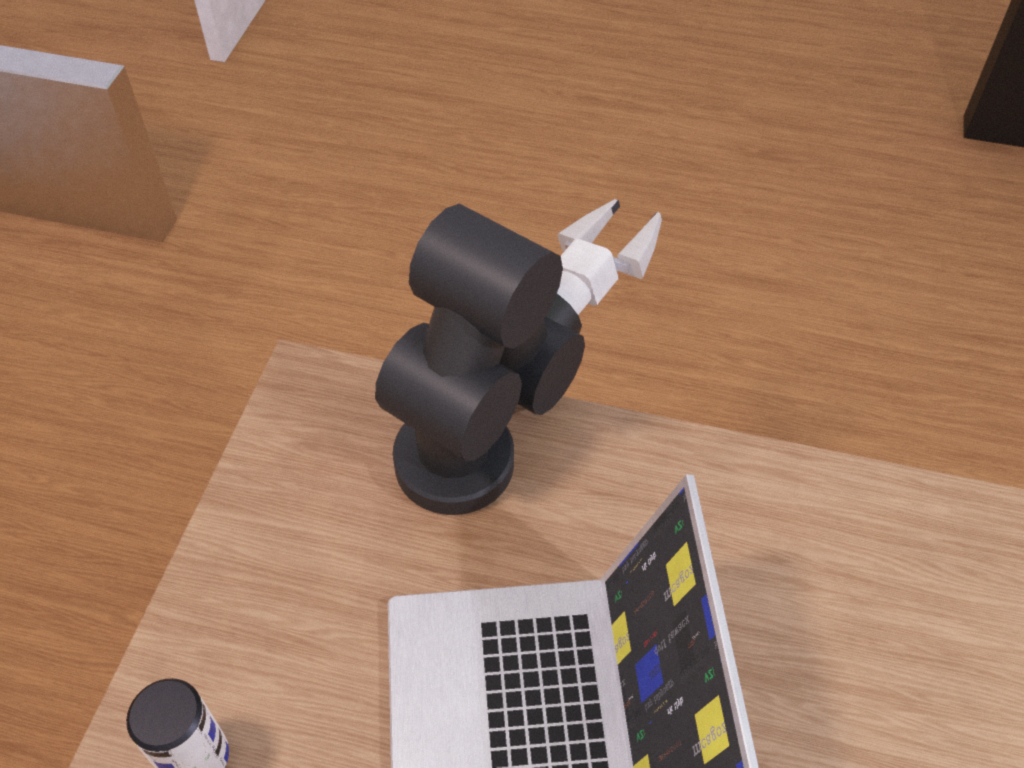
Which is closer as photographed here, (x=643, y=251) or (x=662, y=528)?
(x=662, y=528)

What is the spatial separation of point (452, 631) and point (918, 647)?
18.93 inches

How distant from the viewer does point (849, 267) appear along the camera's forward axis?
2.272m

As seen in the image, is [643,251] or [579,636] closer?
[579,636]

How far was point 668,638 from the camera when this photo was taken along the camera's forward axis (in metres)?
0.995

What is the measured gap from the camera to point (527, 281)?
1.030 meters

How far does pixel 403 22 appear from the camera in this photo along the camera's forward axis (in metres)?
2.787

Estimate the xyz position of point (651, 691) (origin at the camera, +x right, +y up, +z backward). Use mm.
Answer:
(130, -286, -1014)

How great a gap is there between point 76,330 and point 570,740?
152.2 centimetres

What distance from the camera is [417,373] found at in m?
1.102

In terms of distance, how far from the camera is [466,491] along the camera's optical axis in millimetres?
1196

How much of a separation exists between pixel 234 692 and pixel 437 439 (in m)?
0.325

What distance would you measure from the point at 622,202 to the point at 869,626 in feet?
4.652

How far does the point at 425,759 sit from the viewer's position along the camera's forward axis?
1.043 metres

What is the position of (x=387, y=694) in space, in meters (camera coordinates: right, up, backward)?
(-0.125, -0.312, -1.094)

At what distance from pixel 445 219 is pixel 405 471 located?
30.4 centimetres

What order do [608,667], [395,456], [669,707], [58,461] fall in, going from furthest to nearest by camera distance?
[58,461] > [395,456] > [608,667] > [669,707]

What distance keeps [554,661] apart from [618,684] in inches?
2.67

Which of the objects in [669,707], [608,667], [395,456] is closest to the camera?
[669,707]

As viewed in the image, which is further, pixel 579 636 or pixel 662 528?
pixel 579 636

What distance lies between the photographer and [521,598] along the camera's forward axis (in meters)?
1.144

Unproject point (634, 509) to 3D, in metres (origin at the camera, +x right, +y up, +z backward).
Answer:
(0.137, -0.141, -1.222)

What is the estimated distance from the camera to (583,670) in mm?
1095
